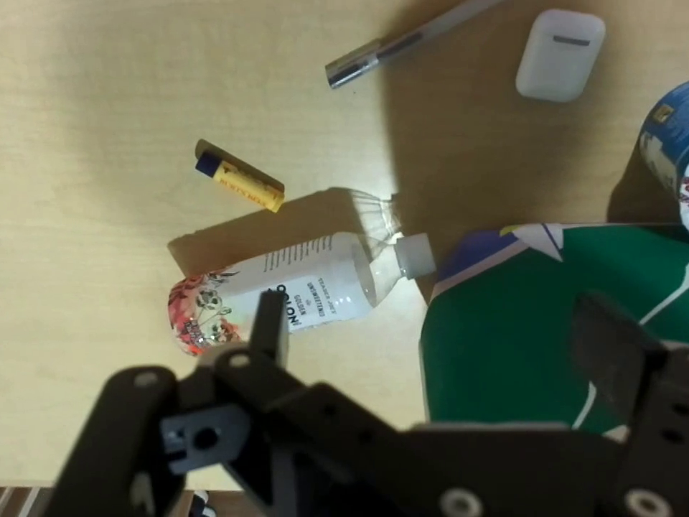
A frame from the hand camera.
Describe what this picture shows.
A black gripper is over a light wooden table with a drink bottle, a small yellow tube, a pen, a white case, a green item and part of a blue container.
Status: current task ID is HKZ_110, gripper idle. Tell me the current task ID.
HKZ_110
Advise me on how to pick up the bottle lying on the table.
Grip it gently around the middle of its body so it doesn't get squashed or roll away.
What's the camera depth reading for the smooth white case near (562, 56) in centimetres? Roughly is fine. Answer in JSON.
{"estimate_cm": 32}
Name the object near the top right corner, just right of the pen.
a small white rounded case
